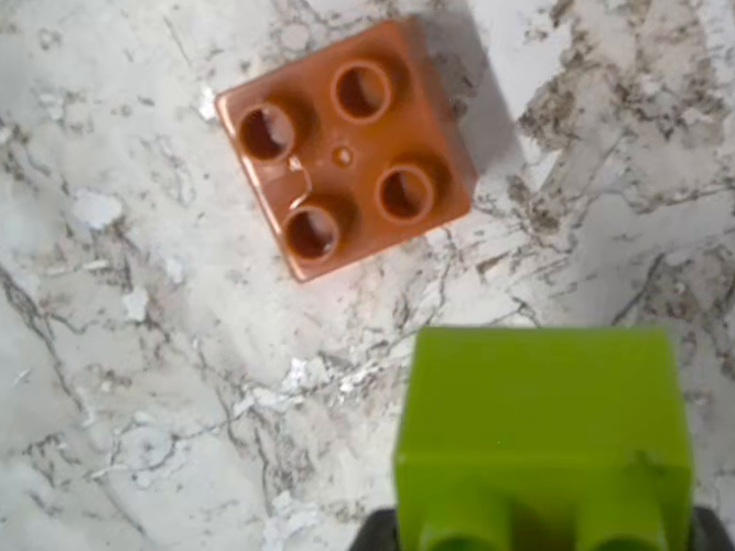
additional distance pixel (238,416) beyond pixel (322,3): 32mm
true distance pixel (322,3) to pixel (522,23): 36mm
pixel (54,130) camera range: 149mm
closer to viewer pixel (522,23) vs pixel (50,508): pixel (522,23)
